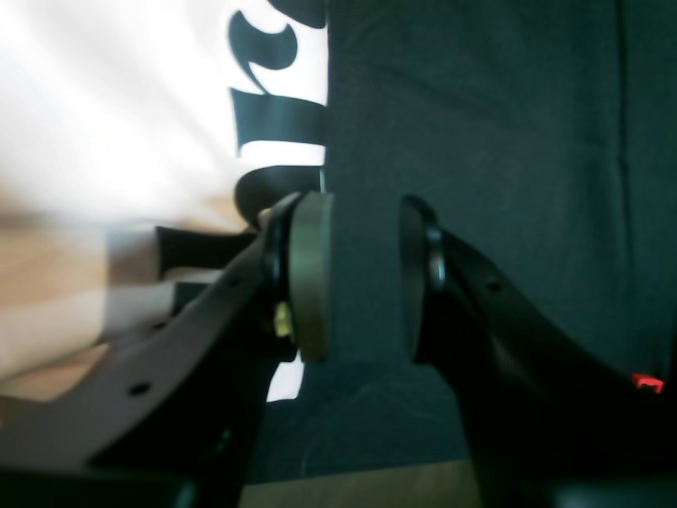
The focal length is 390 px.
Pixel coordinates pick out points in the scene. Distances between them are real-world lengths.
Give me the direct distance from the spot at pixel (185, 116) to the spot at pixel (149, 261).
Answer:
2.4 in
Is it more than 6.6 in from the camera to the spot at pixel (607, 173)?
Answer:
yes
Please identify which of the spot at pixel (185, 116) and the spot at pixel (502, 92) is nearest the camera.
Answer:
the spot at pixel (185, 116)
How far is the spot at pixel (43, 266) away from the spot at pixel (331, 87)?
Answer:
5.5 in
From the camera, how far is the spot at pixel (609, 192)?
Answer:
9.4 in
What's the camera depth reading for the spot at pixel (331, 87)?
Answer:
6.8 in
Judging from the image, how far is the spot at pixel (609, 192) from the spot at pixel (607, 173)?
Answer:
0.5 in
